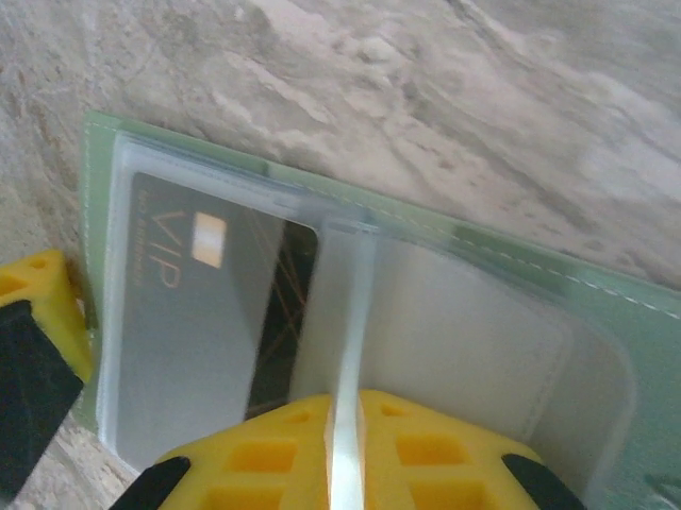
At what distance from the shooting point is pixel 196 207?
108 mm

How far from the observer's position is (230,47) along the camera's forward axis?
9.9 centimetres

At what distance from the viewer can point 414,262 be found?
8.6 centimetres

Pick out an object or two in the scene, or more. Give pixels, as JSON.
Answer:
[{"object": "clear pocket leaf", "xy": [351, 320]}]

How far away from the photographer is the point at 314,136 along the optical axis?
93 mm

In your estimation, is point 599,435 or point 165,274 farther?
point 165,274

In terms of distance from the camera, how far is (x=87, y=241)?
0.430 ft

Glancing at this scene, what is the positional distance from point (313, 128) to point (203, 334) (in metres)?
0.062

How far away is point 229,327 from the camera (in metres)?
0.109

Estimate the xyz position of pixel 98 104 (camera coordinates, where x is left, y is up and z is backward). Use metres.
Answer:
(0.071, 0.044, -0.121)

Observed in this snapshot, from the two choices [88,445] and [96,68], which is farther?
[88,445]

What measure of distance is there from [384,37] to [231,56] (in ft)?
0.127

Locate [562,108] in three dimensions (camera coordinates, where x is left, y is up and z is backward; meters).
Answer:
(-0.038, 0.026, -0.072)

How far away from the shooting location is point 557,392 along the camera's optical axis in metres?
0.078

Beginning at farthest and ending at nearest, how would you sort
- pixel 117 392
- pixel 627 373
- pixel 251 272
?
pixel 117 392 → pixel 251 272 → pixel 627 373

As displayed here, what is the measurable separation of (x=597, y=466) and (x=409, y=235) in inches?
2.20

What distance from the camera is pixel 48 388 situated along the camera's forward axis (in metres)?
0.113

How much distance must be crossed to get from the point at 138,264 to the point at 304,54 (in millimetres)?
75
